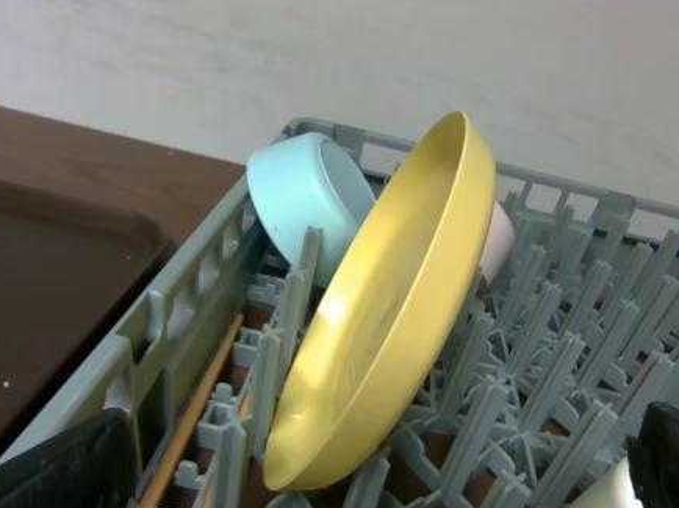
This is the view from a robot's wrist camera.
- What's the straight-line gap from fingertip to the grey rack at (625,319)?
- 31.1 centimetres.
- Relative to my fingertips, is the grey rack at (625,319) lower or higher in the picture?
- Higher.
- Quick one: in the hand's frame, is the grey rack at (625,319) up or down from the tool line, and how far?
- 11.0 centimetres down.
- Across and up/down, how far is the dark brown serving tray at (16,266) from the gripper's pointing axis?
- 26.2 centimetres to the left, 8.1 centimetres down.
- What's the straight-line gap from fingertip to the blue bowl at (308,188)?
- 24.6 centimetres.
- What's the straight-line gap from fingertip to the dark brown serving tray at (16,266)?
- 37.6 centimetres.
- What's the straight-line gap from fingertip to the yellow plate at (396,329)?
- 5.9 centimetres.
